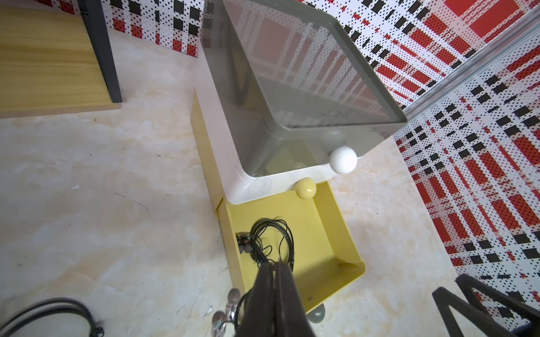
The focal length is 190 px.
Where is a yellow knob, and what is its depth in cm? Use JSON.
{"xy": [304, 186], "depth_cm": 24.8}
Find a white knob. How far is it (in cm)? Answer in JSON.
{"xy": [344, 159], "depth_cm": 19.1}
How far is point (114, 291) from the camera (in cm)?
21.0
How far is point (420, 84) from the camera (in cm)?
61.3
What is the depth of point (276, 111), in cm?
13.6
